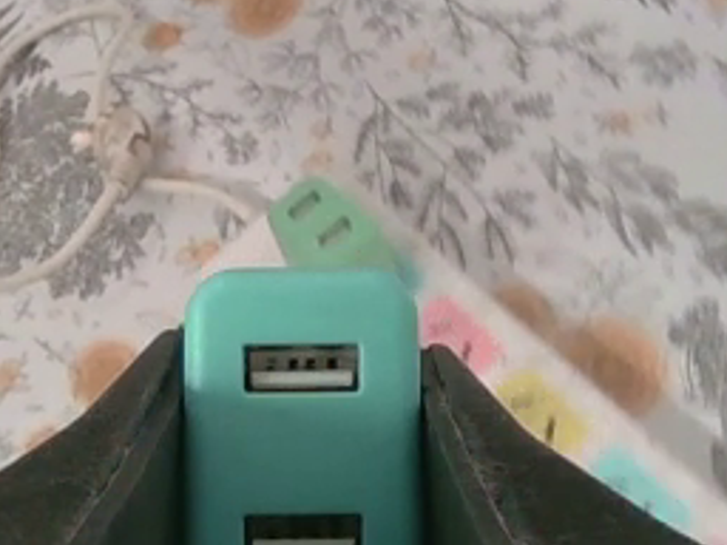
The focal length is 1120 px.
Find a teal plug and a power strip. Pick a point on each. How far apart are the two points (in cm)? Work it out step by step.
Teal plug: pixel (299, 356), depth: about 12.0 cm
Power strip: pixel (325, 225), depth: about 38.4 cm
Difference across the image: about 1.4 cm
Depth difference = 38.4 - 12.0 = 26.4 cm
Straight-line distance = sqrt(difference across the image^2 + depth difference^2) = sqrt(1.4^2 + 26.4^2) = 26.4 cm
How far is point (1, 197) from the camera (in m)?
0.55
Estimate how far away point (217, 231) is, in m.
0.50
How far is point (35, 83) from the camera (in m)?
0.59
